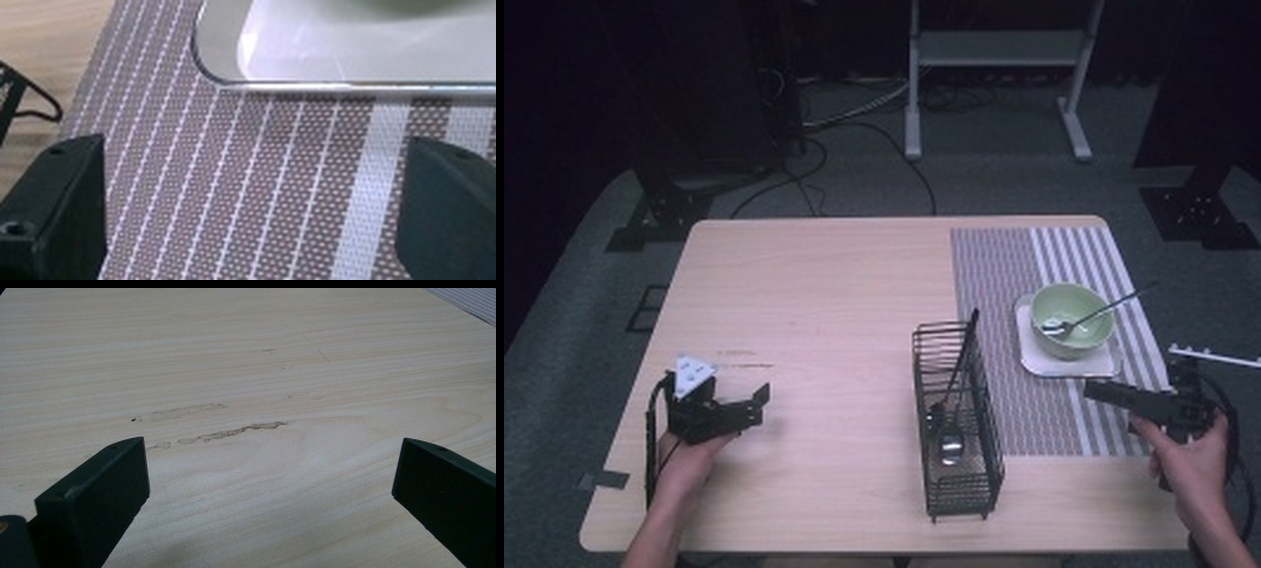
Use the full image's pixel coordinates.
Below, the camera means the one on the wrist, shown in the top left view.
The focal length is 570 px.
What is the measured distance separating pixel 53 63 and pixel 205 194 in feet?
0.46

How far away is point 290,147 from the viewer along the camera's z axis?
18.5 centimetres

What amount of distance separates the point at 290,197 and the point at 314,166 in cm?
1.2

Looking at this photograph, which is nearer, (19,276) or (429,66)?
(19,276)

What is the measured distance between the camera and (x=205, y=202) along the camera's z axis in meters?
0.19

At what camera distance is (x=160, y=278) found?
190mm

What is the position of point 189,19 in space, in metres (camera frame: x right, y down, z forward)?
(-0.026, -0.051, 0.241)

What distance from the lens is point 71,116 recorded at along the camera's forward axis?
0.26 meters

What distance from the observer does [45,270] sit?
0.07m

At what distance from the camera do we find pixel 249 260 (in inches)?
6.89

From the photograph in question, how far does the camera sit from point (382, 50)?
0.18 meters

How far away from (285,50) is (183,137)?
49 millimetres

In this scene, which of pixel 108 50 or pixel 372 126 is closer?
pixel 372 126

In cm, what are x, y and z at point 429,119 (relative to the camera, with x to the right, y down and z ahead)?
(5.0, -0.6, 16.4)

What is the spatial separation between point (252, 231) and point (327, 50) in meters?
0.06

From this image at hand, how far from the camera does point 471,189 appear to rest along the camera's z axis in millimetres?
82

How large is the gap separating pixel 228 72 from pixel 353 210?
2.67 inches

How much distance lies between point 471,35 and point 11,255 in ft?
0.46

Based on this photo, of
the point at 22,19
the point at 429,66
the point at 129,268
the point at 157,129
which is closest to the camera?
the point at 429,66

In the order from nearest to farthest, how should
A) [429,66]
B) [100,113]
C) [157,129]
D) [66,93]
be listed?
[429,66], [157,129], [100,113], [66,93]

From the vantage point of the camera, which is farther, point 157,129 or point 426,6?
point 157,129

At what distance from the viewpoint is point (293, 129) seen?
0.613 ft

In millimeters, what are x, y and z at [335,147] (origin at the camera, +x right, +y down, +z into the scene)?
(26, 2, 175)
